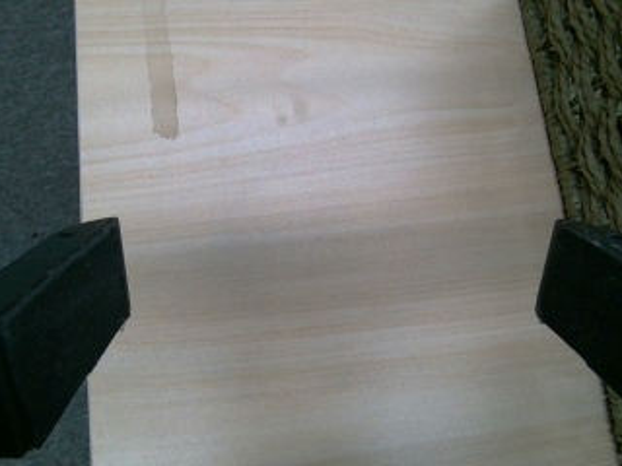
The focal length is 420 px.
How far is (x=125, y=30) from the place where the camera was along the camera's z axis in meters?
0.17

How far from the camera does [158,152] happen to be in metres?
0.16

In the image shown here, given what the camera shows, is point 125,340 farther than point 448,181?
No

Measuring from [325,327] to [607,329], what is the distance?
0.308 feet

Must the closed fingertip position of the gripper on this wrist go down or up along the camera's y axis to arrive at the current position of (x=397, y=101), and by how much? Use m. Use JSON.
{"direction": "up", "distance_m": 0.056}

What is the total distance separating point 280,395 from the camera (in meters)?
0.15

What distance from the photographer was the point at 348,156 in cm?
16.8

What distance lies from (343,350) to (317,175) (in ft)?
0.22

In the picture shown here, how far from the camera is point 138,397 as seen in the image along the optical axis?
0.14 meters

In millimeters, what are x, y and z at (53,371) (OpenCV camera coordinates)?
(-41, 22, 66)

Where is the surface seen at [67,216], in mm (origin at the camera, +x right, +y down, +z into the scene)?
(-460, -31, 783)

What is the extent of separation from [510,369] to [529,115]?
104 millimetres

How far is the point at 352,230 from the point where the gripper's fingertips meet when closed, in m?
0.05

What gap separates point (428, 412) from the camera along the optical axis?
15.4 cm

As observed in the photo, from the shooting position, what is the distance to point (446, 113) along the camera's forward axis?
0.574 ft

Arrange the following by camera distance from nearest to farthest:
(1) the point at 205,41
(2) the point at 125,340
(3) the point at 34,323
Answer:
(3) the point at 34,323
(2) the point at 125,340
(1) the point at 205,41

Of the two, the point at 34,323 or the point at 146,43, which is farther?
the point at 146,43

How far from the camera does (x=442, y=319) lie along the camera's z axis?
0.16 meters

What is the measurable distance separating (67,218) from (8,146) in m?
0.19

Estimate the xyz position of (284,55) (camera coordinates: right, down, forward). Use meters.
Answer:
(-0.011, -0.073, 0.172)

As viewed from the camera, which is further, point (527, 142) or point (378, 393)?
point (527, 142)

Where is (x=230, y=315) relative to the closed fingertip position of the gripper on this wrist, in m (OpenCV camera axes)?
(-0.037, 0.028, 0.041)

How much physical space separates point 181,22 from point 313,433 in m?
0.17

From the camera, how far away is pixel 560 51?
165 mm

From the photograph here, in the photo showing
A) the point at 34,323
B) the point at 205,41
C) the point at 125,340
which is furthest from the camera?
the point at 205,41

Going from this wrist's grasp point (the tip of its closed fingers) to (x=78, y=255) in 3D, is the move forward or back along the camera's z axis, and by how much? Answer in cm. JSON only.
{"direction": "back", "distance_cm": 3.8}

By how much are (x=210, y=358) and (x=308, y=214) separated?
2.50 inches
